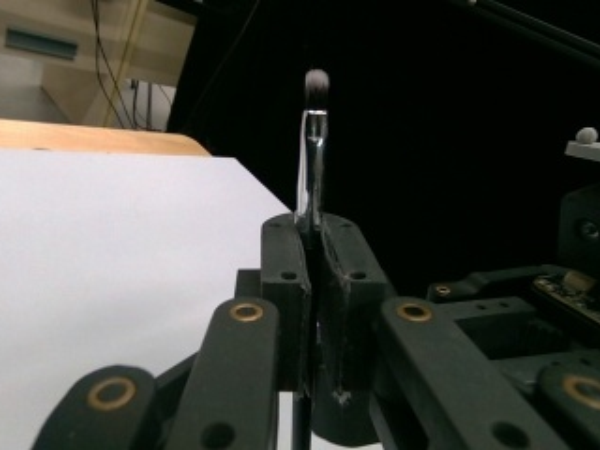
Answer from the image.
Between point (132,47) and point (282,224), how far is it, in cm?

161

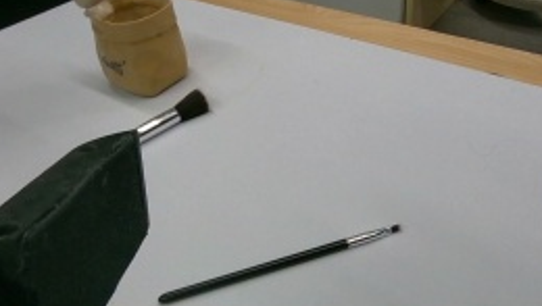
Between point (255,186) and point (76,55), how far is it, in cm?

31

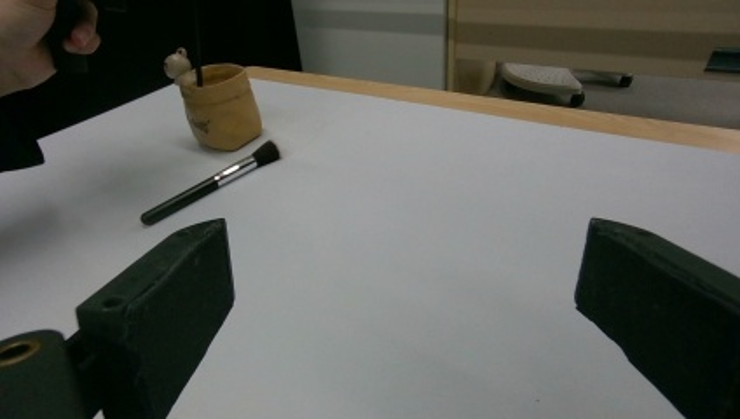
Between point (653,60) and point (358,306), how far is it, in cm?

138

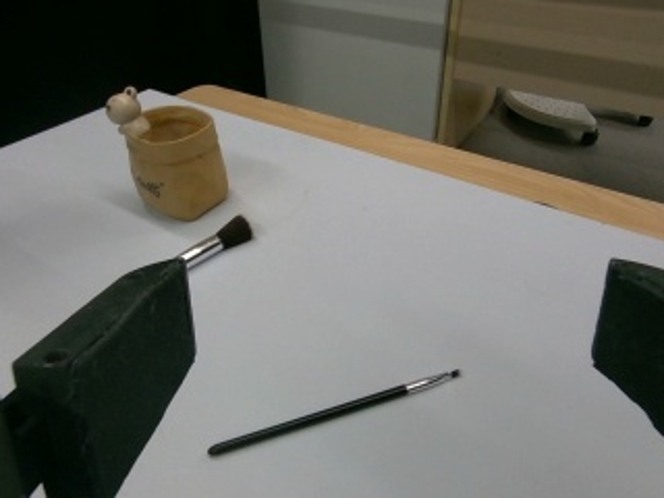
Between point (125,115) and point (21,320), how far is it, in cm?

17

